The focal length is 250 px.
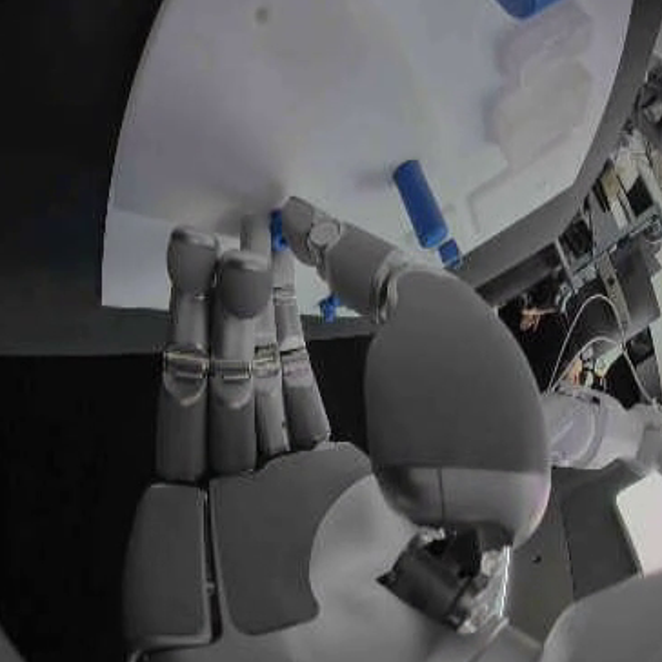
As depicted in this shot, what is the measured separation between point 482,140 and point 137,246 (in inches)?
8.65

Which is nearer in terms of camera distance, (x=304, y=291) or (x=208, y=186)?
(x=208, y=186)

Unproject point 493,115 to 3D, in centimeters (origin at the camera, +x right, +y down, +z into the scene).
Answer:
(9.9, -10.2, 10.3)

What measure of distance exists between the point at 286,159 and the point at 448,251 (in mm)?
200

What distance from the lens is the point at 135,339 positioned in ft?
0.733

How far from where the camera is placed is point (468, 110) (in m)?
0.098

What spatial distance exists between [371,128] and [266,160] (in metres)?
0.051

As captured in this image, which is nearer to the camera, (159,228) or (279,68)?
(279,68)

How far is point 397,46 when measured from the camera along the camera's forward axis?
66 mm

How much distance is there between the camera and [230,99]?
6.4 centimetres

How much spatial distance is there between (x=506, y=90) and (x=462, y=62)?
0.137 ft

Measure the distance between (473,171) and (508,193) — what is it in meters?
0.080

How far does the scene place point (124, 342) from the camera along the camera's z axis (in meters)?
0.221

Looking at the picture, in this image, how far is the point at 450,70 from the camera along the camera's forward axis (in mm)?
76

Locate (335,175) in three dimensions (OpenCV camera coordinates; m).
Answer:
(0.002, -0.065, 0.117)

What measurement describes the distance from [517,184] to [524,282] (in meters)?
1.332

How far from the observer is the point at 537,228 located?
13.44 inches

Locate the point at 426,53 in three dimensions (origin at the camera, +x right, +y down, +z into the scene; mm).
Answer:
(40, -90, 69)

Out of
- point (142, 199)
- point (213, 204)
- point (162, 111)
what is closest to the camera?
point (162, 111)

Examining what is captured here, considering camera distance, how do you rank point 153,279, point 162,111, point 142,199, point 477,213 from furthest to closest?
point 477,213
point 153,279
point 142,199
point 162,111

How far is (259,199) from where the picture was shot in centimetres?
11.1

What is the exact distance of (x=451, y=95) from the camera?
89 mm

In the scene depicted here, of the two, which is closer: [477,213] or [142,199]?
[142,199]
